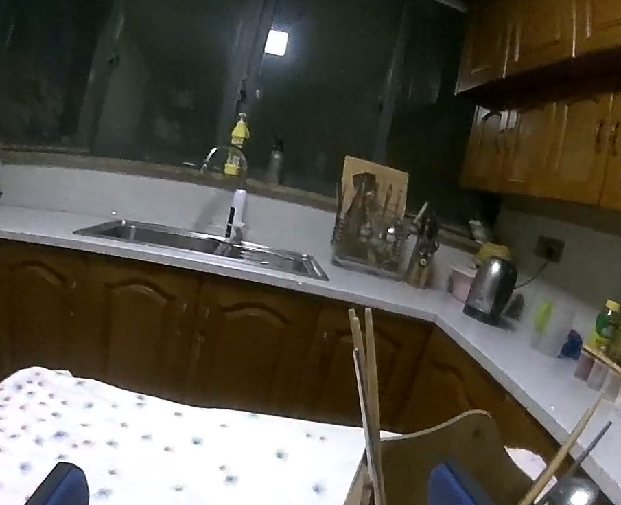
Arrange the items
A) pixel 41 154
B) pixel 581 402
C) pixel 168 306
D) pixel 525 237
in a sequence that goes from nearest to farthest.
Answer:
1. pixel 581 402
2. pixel 168 306
3. pixel 41 154
4. pixel 525 237

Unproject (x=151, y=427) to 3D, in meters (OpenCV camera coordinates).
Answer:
(-0.180, 0.195, 0.429)

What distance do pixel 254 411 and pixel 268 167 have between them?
1039 mm

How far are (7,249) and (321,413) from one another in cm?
114.5

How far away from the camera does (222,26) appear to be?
1.750 m

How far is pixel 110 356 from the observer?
1.174m

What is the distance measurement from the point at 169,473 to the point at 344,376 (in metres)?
0.967

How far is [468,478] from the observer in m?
0.091

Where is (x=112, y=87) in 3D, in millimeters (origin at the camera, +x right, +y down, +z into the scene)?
(-871, -810, 1718)

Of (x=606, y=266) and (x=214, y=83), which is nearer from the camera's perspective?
(x=606, y=266)

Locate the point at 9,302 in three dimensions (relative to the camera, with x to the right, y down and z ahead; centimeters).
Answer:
(-95.0, 11.5, 110.2)

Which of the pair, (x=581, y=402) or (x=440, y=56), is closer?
(x=581, y=402)

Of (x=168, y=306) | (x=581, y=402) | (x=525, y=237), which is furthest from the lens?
(x=525, y=237)

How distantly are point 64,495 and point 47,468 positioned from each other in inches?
13.17

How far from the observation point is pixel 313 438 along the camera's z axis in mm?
479

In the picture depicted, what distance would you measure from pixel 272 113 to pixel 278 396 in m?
1.208

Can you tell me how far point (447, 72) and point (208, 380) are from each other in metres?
1.768

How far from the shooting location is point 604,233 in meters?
1.275

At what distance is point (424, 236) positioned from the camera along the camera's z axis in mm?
1652

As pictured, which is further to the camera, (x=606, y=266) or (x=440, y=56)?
(x=440, y=56)

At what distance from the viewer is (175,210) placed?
167.4 cm

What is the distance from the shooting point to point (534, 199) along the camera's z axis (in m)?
1.394

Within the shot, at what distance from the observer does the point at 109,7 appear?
164.9cm
